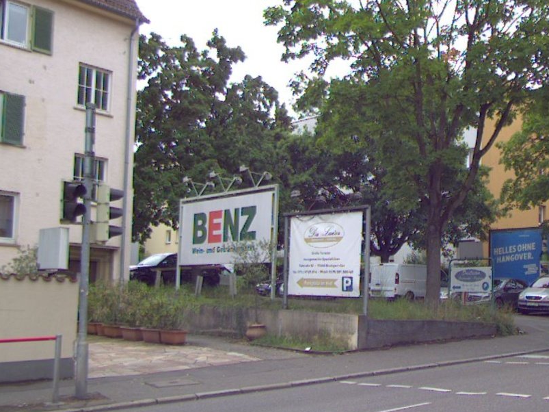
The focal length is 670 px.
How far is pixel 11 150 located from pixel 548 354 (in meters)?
16.7

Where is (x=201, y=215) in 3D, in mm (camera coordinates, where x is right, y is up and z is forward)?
(-2229, -288, 21273)

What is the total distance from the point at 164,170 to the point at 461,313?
42.0 feet

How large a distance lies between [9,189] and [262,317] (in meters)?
9.53

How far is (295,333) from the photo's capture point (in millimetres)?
15977

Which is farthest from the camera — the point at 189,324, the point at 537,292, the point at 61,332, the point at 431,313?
the point at 537,292

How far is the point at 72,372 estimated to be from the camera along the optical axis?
9917 mm

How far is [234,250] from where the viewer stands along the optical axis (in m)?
19.8

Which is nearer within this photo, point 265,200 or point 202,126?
point 265,200

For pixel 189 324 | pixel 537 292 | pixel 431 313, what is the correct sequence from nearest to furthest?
pixel 431 313, pixel 189 324, pixel 537 292

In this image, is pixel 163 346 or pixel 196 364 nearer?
pixel 196 364

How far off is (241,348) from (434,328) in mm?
5094

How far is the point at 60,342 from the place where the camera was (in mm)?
11459

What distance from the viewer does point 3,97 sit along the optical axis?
21657 millimetres

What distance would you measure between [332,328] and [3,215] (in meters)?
11.9

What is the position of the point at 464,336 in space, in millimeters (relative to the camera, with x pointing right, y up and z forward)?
(4711, -3105, 16178)

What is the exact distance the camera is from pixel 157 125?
2817 cm

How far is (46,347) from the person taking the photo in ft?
37.4

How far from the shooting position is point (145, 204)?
2498cm

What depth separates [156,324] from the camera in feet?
53.3

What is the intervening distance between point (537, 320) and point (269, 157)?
12.5 m

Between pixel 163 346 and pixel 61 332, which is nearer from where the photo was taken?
pixel 61 332

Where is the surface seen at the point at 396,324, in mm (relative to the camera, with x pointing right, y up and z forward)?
(2880, -2678, 15610)
